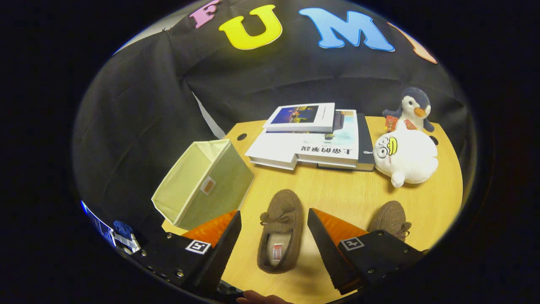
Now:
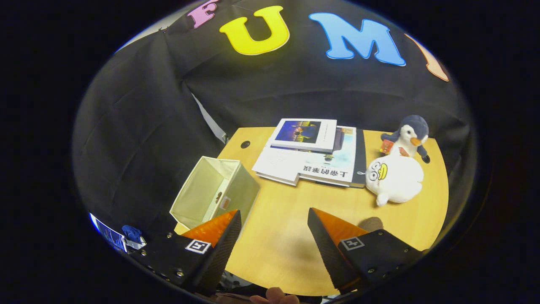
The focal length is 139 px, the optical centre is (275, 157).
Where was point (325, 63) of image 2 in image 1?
[319, 52]
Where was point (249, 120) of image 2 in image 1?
[247, 114]
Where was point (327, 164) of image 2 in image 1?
[328, 143]
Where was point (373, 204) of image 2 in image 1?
[388, 188]
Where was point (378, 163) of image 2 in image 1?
[385, 138]
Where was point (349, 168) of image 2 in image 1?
[353, 146]
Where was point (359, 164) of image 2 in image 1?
[364, 143]
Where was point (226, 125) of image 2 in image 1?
[224, 122]
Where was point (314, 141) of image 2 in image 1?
[311, 121]
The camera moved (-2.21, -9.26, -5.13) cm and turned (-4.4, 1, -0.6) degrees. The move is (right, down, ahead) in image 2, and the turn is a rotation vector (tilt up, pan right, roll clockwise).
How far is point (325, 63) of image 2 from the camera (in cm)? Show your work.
In image 1: (319, 52)
Lens distortion: too large to triangulate
Depth by eye ≈ 39.6 cm
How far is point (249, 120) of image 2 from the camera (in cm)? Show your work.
In image 1: (247, 114)
Lens distortion: too large to triangulate
Depth by eye ≈ 83.3 cm
